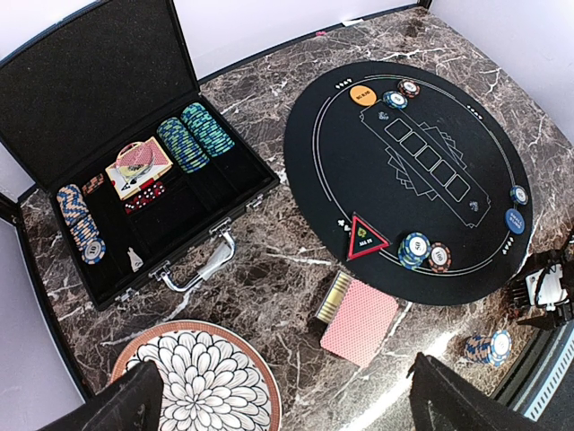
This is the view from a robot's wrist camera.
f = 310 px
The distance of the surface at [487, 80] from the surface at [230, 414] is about 85 cm.
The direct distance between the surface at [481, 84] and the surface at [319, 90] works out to 42 cm.
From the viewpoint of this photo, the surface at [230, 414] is 31 cm away.
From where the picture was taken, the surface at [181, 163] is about 41 cm away.
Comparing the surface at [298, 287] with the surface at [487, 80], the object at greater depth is the surface at [487, 80].
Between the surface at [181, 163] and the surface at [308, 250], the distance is 21 cm.
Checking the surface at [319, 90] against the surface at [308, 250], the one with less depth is the surface at [308, 250].
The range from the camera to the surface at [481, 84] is 57 cm.
